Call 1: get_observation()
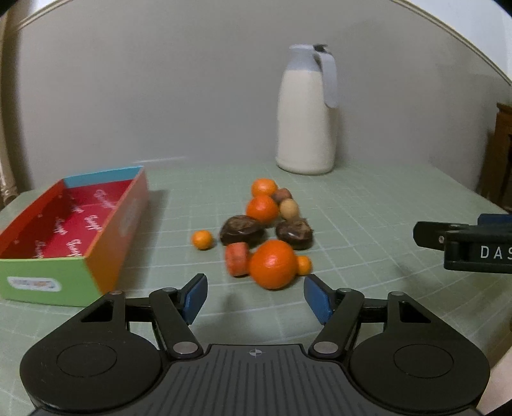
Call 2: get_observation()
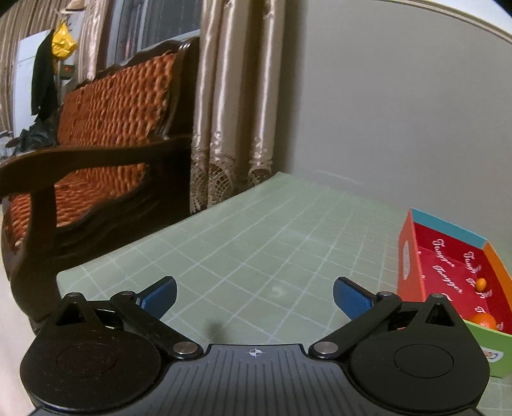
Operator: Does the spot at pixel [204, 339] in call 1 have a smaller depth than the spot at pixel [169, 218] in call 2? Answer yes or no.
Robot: yes
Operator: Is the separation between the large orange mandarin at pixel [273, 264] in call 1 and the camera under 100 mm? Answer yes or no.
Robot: no
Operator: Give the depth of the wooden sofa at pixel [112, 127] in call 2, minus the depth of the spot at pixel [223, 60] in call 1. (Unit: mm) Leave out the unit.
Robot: 281
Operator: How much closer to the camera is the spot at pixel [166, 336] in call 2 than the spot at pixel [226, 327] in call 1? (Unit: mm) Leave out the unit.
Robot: 102
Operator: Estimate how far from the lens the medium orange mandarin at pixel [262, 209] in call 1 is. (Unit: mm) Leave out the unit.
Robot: 274
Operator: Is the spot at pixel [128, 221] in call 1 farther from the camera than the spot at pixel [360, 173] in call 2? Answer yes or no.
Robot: no
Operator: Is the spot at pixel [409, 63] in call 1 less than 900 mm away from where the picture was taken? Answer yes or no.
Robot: yes
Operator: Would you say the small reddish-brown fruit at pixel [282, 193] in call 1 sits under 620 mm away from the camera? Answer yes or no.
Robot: yes
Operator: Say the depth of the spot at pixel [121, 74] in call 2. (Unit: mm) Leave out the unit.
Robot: 706
